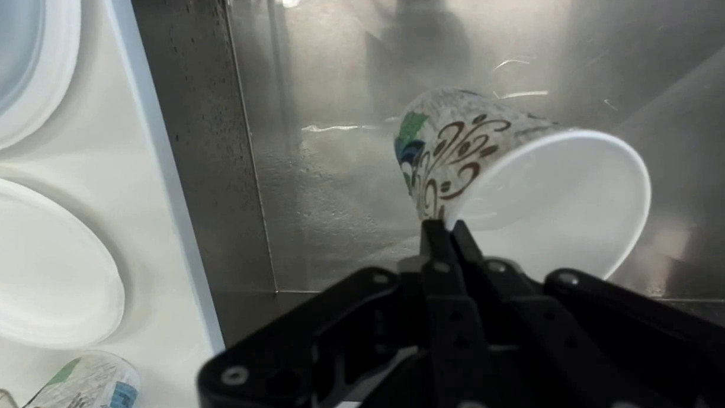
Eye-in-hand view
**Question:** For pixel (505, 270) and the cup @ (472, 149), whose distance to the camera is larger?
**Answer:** the cup @ (472, 149)

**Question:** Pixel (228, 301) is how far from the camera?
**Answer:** ~38 centimeters

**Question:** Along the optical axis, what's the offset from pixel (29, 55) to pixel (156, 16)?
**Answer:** ~4 centimeters

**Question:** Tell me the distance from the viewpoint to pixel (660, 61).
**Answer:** ~37 centimeters

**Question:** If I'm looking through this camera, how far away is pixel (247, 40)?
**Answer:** ~38 centimeters

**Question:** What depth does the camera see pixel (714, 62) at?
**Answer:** ~37 centimeters

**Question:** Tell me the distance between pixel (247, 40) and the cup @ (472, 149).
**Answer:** ~29 centimeters

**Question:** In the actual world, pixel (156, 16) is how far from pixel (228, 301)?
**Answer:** ~23 centimeters

